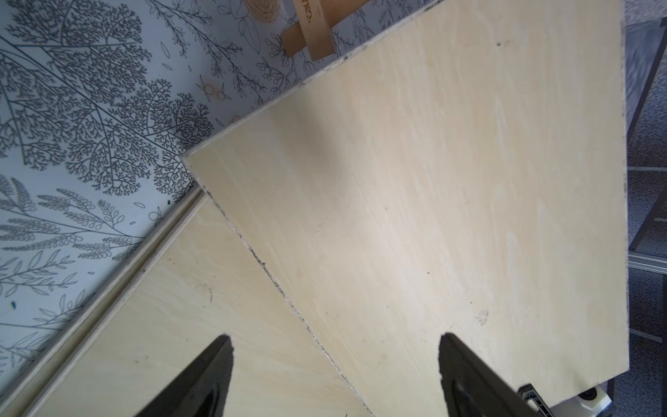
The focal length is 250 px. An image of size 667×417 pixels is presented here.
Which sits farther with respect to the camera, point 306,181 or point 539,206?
point 539,206

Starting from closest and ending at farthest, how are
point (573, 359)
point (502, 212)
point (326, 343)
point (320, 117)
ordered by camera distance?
point (320, 117) < point (502, 212) < point (326, 343) < point (573, 359)

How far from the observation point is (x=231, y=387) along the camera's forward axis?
22.2cm

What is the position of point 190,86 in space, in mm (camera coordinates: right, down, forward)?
(-106, -85, 181)

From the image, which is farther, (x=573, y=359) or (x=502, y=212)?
(x=573, y=359)

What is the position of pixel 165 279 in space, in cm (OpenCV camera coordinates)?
(-11.8, 4.7, 17.3)

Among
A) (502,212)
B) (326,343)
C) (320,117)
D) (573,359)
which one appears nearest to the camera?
(320,117)

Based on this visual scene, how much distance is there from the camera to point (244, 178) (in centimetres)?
12.4

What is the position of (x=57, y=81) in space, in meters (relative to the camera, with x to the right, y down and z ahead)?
(-0.153, -0.065, 0.134)

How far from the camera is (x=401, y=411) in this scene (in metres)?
0.215

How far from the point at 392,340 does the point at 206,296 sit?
146mm

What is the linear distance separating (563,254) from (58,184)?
32.3 cm

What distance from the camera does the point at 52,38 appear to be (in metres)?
0.131

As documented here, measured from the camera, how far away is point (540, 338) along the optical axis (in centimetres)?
21.5

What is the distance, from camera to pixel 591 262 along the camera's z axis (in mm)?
182

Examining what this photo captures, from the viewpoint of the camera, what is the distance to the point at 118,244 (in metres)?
0.164

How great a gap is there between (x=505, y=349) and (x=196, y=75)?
12.72 inches

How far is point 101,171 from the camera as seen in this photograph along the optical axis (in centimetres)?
15.3

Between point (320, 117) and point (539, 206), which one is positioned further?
point (539, 206)

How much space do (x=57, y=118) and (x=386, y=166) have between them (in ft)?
0.611

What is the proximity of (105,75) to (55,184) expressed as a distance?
6.6 centimetres

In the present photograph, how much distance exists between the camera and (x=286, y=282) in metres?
0.152

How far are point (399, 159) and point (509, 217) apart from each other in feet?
0.253
